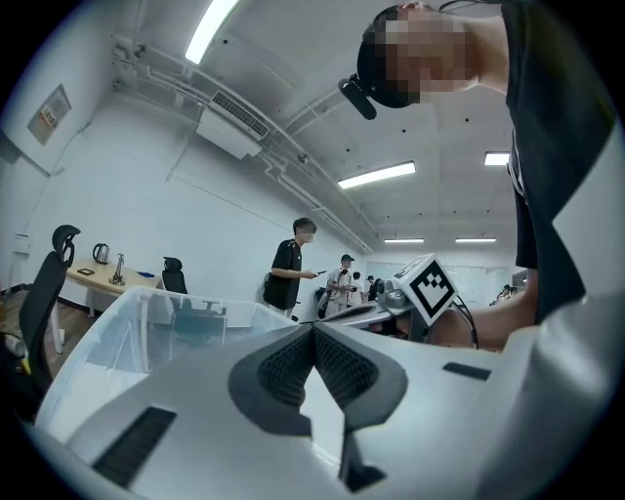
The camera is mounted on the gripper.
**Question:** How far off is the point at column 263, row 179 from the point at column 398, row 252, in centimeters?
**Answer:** roughly 508.4 cm

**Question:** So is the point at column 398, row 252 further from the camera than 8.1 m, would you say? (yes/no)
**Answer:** no

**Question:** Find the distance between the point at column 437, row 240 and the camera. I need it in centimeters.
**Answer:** roughly 436.1 cm

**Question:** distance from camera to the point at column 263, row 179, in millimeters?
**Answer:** roughly 2650 mm

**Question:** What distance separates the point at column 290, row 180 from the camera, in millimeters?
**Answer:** roughly 2371 mm

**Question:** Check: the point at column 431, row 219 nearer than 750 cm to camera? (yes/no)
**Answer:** yes

